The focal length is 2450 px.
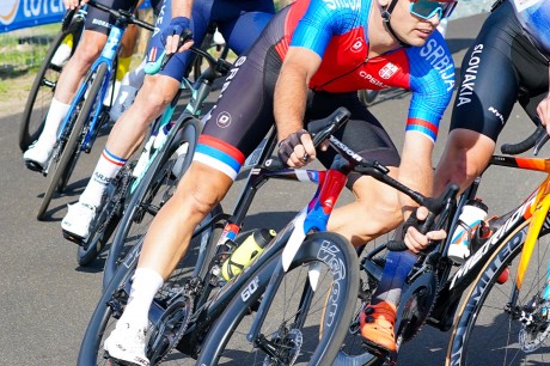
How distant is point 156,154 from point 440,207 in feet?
13.3

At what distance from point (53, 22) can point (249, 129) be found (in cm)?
1829

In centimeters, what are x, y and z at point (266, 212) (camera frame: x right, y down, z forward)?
(-6, 20, 1684)

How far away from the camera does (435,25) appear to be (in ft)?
32.1

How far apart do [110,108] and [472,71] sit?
4849 mm

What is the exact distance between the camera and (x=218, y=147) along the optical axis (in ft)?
33.9

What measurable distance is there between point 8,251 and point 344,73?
534 cm

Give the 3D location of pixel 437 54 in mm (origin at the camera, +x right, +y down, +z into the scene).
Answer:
(688, -546, 10394)

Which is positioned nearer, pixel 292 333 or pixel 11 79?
pixel 292 333

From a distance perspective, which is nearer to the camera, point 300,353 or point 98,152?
point 300,353

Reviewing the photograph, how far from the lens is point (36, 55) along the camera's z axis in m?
29.5

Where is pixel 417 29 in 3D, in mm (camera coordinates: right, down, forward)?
(571, -614, 9785)

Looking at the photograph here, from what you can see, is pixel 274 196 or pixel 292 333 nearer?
pixel 292 333

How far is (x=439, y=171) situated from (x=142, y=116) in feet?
10.5

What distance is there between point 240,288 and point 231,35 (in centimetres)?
613

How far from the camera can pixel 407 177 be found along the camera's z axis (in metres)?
10.1

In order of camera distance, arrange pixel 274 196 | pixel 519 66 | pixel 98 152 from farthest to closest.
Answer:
pixel 98 152 → pixel 274 196 → pixel 519 66

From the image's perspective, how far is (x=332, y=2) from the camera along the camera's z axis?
995cm

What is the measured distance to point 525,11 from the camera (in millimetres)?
11943

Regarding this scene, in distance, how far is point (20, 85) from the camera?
26777 millimetres

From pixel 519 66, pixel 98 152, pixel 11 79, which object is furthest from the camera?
pixel 11 79

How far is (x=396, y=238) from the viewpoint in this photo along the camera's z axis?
1054 centimetres

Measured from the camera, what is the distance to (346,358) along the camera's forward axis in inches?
441
